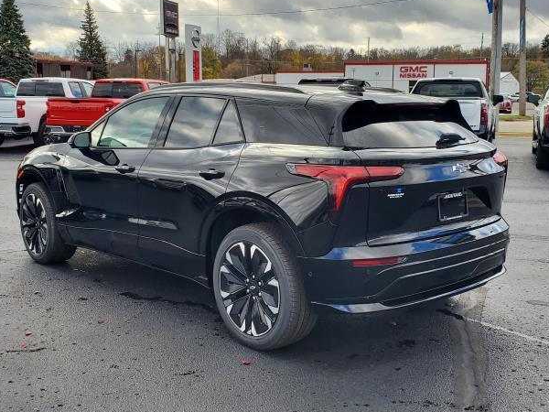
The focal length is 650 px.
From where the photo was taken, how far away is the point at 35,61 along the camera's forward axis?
78.1 metres

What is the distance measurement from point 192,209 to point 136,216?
69 cm

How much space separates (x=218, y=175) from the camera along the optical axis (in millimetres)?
4270

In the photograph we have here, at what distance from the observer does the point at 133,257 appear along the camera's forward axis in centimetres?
508

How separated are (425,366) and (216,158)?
6.19 feet

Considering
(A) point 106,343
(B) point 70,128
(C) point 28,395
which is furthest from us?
(B) point 70,128

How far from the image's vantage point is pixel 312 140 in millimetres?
3930

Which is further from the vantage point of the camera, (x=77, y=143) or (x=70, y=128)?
(x=70, y=128)

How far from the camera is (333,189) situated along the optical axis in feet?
11.8

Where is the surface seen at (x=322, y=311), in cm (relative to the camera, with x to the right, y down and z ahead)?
(28, 62, 381)

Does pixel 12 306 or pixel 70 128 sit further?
pixel 70 128

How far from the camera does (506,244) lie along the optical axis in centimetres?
443

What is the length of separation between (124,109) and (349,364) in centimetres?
284

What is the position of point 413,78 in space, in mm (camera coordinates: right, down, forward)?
(11581, -10664, 54000)

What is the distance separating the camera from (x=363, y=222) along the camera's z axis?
363 cm

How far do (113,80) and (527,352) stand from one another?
15365mm

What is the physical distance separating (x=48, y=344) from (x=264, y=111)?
208 centimetres

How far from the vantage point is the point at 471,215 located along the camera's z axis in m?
4.16

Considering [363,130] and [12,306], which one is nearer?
[363,130]

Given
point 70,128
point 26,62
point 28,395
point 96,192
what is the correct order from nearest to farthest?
1. point 28,395
2. point 96,192
3. point 70,128
4. point 26,62

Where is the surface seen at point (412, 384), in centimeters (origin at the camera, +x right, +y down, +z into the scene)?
(78, 100, 364)

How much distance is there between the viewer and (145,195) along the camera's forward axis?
4.81m

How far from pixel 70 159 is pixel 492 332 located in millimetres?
3705
